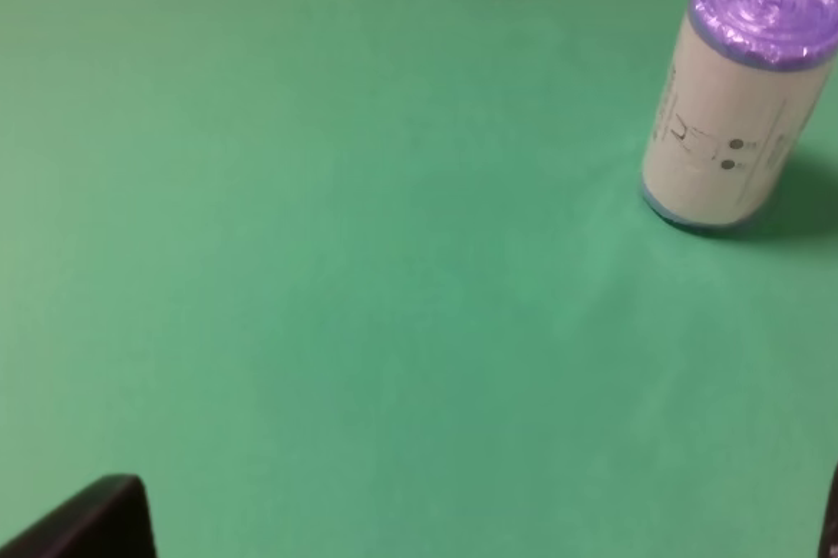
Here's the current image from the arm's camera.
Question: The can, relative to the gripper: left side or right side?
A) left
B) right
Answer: B)

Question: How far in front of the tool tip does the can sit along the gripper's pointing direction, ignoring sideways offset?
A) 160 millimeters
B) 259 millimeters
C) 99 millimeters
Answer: B)

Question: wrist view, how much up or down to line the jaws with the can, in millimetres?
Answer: Up by 13 millimeters

